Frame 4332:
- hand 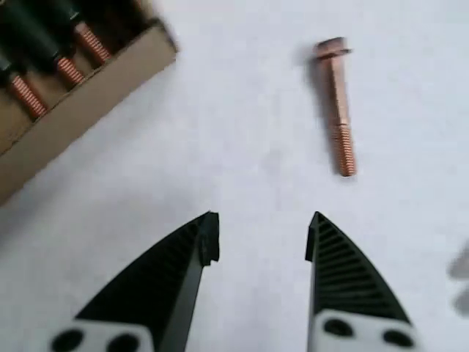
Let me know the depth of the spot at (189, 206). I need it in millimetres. 198
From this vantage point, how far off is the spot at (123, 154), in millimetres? 196
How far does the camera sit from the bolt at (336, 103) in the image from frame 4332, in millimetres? 185
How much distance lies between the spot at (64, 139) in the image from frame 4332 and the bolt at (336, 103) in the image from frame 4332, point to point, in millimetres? 151
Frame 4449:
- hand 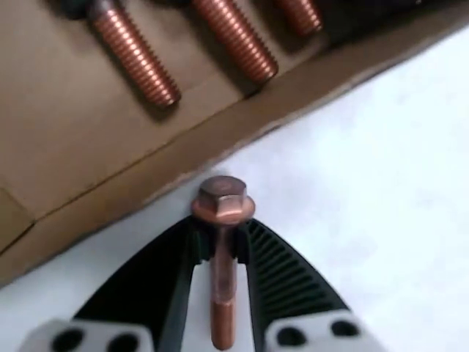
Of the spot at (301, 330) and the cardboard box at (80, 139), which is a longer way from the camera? cardboard box at (80, 139)
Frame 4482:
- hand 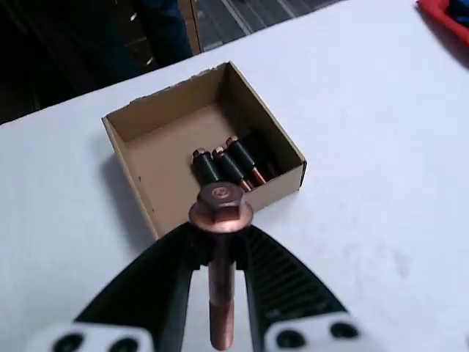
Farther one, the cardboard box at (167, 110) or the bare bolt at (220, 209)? cardboard box
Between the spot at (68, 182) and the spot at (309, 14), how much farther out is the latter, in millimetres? 98
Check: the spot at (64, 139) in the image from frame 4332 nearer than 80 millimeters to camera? no
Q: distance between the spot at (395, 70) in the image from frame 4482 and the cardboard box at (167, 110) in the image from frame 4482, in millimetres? 288
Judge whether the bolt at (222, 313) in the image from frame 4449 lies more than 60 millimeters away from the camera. yes
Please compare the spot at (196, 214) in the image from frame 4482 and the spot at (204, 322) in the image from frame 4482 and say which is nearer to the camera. spot at (196, 214) in the image from frame 4482
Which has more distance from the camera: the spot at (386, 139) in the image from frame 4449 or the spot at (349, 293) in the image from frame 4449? spot at (349, 293) in the image from frame 4449
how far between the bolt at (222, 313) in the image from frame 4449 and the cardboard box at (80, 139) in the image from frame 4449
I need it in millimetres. 80
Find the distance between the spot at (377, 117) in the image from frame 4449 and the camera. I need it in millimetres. 104
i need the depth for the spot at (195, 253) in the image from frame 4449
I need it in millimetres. 112
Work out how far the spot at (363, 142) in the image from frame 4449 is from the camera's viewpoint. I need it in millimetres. 107
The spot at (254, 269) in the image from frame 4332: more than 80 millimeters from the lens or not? yes
